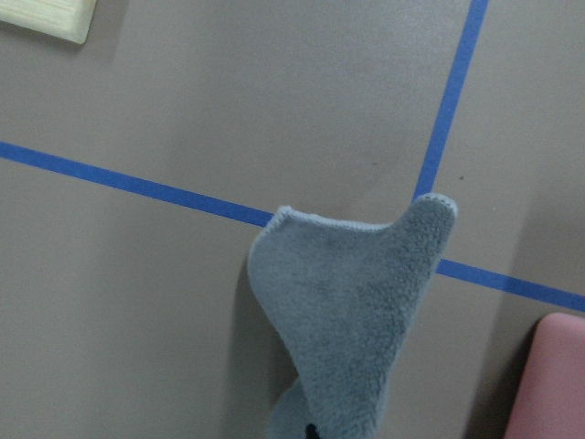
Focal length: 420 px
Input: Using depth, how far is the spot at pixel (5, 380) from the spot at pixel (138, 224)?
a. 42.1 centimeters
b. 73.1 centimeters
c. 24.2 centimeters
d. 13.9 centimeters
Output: d. 13.9 centimeters
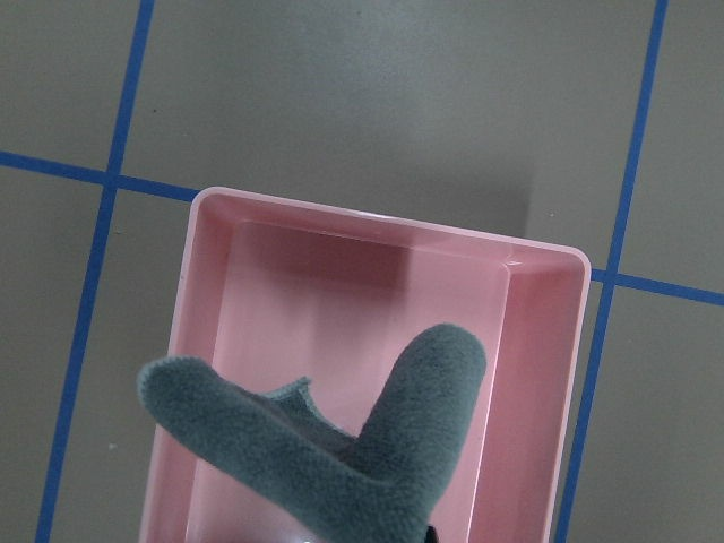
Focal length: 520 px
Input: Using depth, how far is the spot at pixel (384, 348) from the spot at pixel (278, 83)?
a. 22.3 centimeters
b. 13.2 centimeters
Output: a. 22.3 centimeters
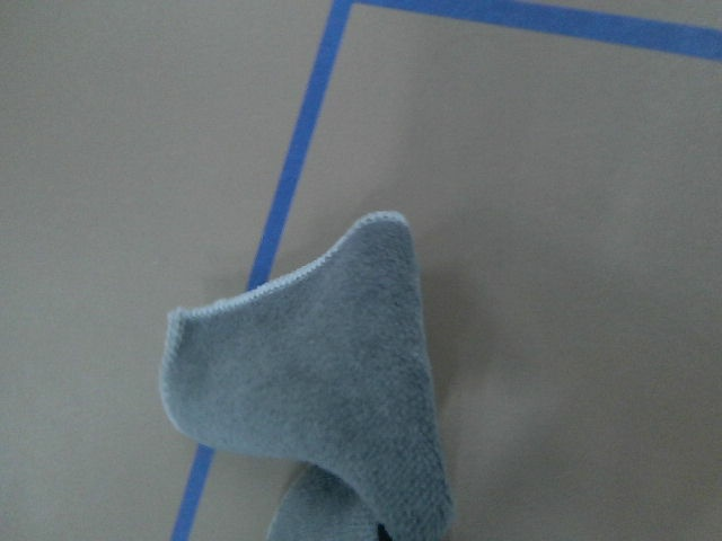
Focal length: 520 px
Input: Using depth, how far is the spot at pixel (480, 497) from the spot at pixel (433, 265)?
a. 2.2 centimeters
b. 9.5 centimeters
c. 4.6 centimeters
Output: b. 9.5 centimeters
